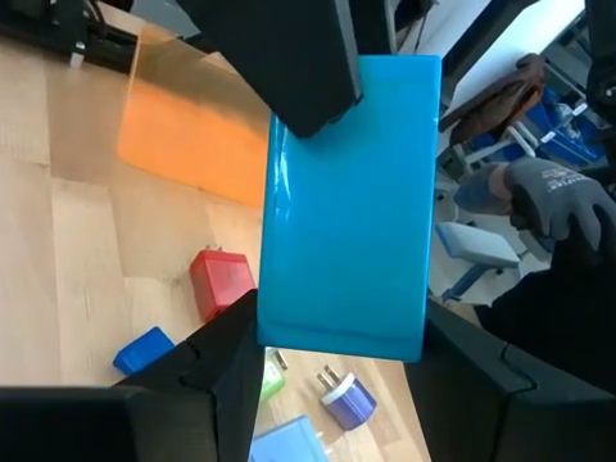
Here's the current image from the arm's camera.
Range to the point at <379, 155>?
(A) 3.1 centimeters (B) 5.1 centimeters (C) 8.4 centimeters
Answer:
C
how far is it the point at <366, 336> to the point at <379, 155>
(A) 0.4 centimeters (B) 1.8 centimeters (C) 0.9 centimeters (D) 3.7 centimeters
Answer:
D
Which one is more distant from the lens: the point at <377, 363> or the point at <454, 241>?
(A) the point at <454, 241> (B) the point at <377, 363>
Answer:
A
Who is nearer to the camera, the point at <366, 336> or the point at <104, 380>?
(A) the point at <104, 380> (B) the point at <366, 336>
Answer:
B
